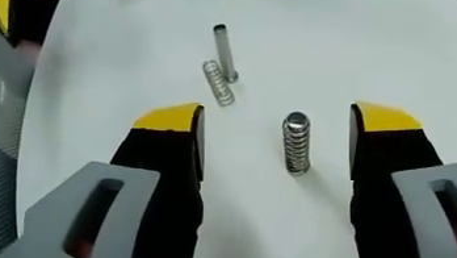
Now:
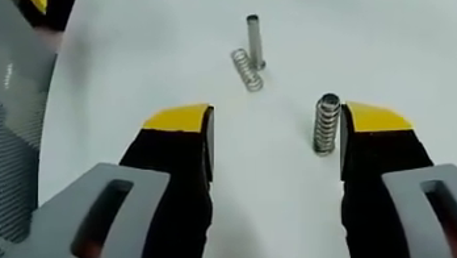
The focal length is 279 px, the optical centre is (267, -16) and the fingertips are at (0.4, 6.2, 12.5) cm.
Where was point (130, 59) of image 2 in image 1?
[104, 72]
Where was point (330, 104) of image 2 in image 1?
[297, 124]
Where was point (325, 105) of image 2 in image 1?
[291, 126]
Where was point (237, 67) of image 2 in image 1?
[208, 80]
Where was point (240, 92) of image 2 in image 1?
[213, 105]
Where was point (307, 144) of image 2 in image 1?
[281, 163]
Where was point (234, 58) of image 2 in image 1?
[205, 70]
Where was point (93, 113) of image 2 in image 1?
[67, 128]
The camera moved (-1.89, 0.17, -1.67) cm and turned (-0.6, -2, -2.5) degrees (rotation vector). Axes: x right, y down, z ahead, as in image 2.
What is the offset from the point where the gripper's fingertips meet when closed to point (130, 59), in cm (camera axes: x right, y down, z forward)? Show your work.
In image 1: (104, 72)
Lens distortion: too large to triangulate
Depth ≈ 28.9 cm
Right of the camera ≈ -15.9 cm
Down from the camera ≈ 8.8 cm
Offset = (right, down, depth) - fingertips = (-15.9, 8.8, 28.9) - (0.4, 6.2, 12.5) = (-16.3, 2.6, 16.4) cm
Would closing now pinch that exact spot? no
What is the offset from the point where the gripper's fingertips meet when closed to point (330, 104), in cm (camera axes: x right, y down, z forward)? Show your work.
In image 1: (297, 124)
Lens distortion: too large to triangulate
Depth ≈ 15.9 cm
Right of the camera ≈ 3.9 cm
Down from the camera ≈ 7.5 cm
Offset = (right, down, depth) - fingertips = (3.9, 7.5, 15.9) - (0.4, 6.2, 12.5) = (3.5, 1.3, 3.4) cm
Would closing now pinch that exact spot? no
